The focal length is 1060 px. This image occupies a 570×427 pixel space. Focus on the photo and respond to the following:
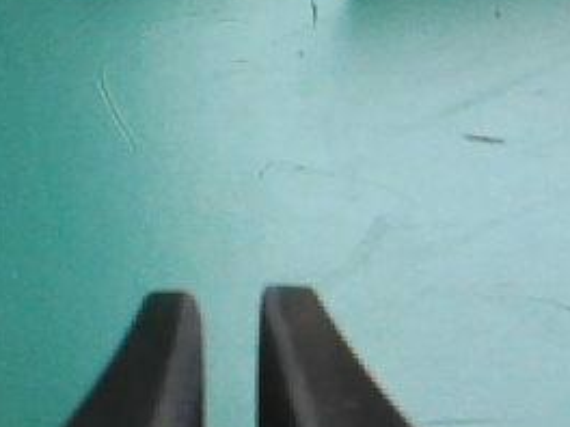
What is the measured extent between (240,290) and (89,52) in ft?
0.225

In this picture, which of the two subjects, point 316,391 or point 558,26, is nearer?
point 316,391

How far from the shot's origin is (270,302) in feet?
0.374

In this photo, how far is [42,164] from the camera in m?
0.244

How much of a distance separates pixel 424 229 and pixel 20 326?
3.62 inches

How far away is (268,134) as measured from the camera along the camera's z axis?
25.0cm

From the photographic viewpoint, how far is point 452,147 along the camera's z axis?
0.252 metres

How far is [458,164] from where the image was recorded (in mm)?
251

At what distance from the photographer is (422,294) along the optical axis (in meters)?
0.241

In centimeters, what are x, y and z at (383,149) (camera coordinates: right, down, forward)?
(2.3, -1.5, 25.1)

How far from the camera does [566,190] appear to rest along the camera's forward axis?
0.250m

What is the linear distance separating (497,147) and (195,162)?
0.071 meters

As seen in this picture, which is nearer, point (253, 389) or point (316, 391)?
point (316, 391)

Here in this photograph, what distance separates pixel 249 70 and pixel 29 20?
0.056 metres

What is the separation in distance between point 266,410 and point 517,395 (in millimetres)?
142

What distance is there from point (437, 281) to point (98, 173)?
80 mm

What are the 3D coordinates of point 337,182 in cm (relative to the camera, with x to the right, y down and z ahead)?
(1.2, -0.7, 24.8)

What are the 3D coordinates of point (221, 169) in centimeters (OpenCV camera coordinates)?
(-1.5, -1.0, 24.7)

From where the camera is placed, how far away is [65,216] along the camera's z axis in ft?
0.791

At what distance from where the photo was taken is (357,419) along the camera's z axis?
9.1 centimetres
